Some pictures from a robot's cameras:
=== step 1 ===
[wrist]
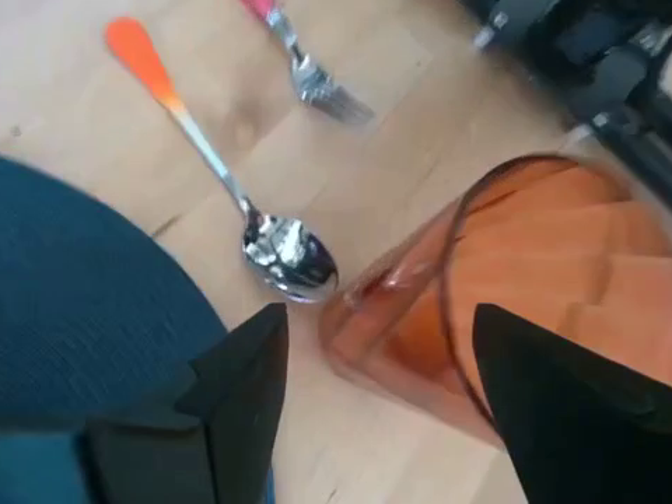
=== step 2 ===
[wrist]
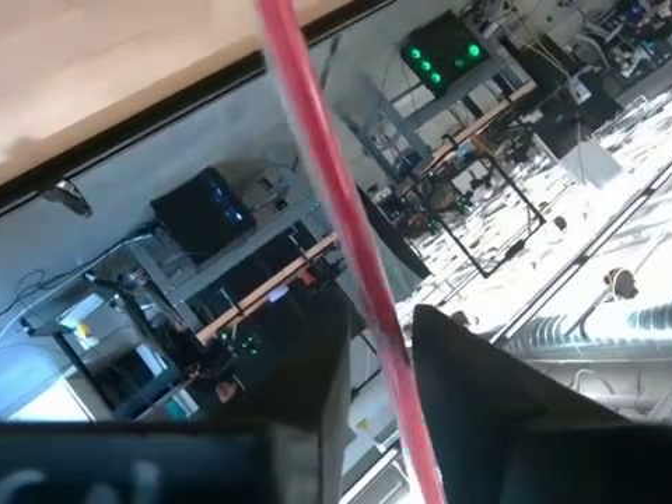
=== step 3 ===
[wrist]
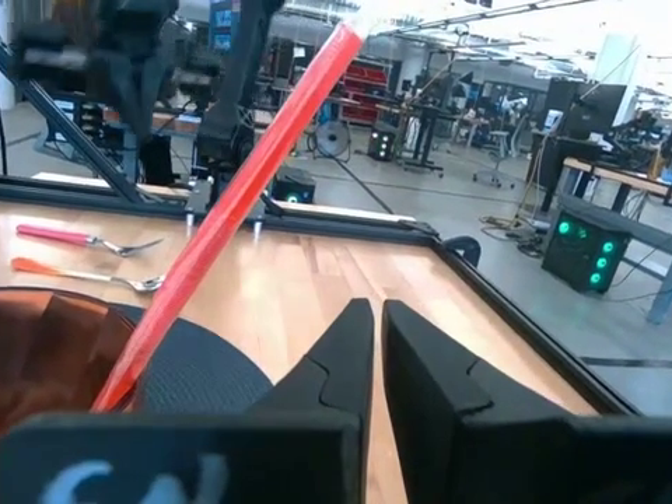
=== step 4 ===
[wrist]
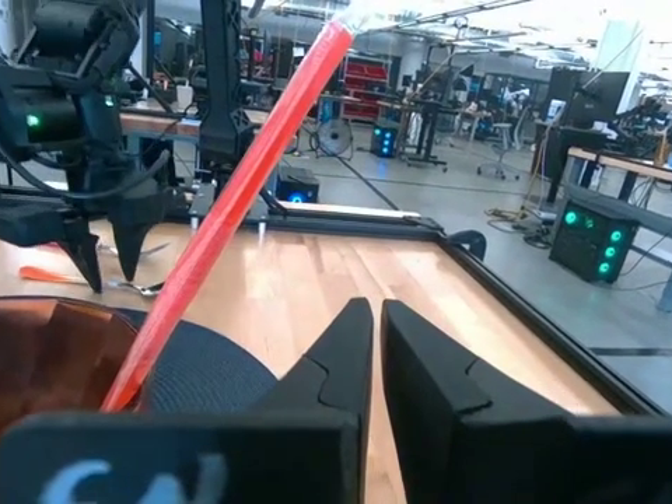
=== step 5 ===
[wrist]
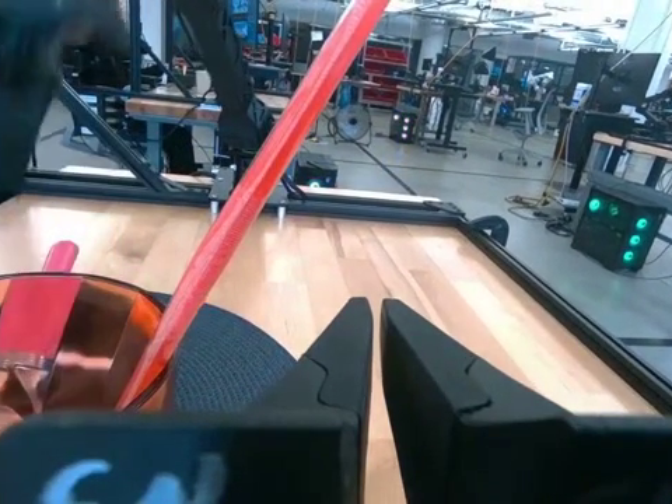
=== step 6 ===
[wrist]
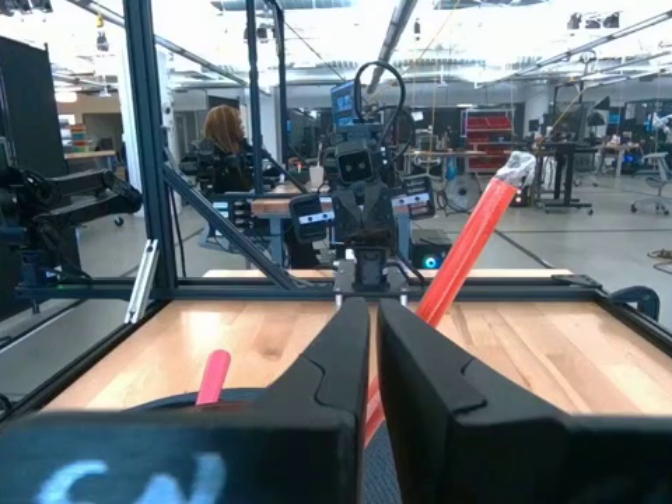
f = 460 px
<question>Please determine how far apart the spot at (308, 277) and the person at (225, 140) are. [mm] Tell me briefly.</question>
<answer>About 2111 mm apart.</answer>
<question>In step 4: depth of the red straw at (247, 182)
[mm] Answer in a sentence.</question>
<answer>The depth is 95 mm.</answer>
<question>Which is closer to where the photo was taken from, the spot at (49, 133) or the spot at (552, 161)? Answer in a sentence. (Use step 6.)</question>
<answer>It looks like the spot at (49, 133) is nearer.</answer>
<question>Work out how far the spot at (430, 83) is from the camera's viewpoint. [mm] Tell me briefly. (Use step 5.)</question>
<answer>Around 4600 mm.</answer>
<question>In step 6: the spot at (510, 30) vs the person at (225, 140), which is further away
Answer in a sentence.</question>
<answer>The spot at (510, 30) is further.</answer>
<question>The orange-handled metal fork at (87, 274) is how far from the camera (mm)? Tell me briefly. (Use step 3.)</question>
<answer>Roughly 533 mm.</answer>
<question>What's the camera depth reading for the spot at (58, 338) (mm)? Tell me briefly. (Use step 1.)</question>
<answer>Roughly 224 mm.</answer>
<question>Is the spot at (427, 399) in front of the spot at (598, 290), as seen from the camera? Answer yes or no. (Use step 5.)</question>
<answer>yes</answer>
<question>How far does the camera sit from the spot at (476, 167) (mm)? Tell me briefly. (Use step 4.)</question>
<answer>Close to 4925 mm.</answer>
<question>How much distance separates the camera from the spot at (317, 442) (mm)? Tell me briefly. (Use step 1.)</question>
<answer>268 mm or so.</answer>
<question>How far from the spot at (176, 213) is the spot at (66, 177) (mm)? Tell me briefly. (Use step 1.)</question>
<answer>59 mm</answer>
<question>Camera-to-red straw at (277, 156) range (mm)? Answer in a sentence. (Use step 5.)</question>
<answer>I'd estimate 94 mm.</answer>
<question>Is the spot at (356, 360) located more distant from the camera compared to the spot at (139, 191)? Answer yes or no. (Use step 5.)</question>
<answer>no</answer>
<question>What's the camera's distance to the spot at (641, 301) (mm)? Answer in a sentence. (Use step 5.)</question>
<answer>The spot at (641, 301) sits about 2706 mm away.</answer>
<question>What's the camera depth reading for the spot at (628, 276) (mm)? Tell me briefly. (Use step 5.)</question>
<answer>Approximately 3036 mm.</answer>
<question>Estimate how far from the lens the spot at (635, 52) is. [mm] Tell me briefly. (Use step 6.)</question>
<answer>About 4416 mm.</answer>
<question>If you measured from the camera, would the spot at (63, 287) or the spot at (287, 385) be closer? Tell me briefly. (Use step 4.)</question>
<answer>the spot at (287, 385)</answer>
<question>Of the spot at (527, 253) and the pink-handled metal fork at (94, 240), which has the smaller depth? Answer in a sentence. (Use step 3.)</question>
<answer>That would be the pink-handled metal fork at (94, 240).</answer>
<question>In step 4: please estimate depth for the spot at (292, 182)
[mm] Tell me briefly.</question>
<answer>2721 mm.</answer>
